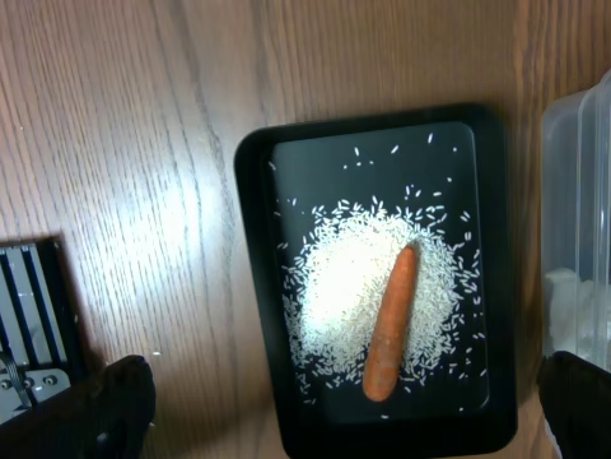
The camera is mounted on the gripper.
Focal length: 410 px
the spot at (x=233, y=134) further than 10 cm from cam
yep
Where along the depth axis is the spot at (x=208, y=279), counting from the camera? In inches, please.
14.2 in
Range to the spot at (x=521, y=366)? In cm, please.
34.1 cm
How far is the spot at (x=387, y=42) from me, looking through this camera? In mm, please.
305 mm
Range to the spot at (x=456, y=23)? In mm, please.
297 mm
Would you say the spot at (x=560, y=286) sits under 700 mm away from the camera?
yep
